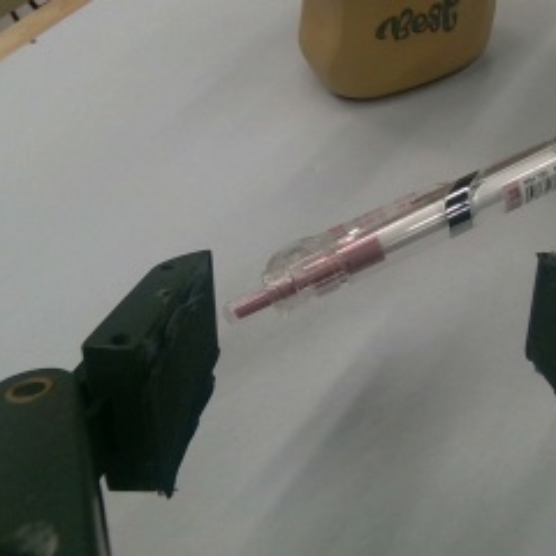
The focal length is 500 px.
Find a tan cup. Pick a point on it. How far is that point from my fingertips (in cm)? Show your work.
Where the fingertips would meet: pixel (366, 287), depth: about 11.2 cm
Tan cup: pixel (381, 45), depth: about 19.8 cm
Forward = object depth - fingertip depth = 19.8 - 11.2 = 8.6 cm
Right of the fingertips: about 1.3 cm
Down from the fingertips: about -9.4 cm
Straight-line distance = sqrt(forward^2 + right^2 + down^2) = sqrt(8.6^2 + 1.3^2 + (-9.4)^2) = 12.8 cm
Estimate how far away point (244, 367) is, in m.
0.159
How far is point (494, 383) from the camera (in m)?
0.140
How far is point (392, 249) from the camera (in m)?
0.117
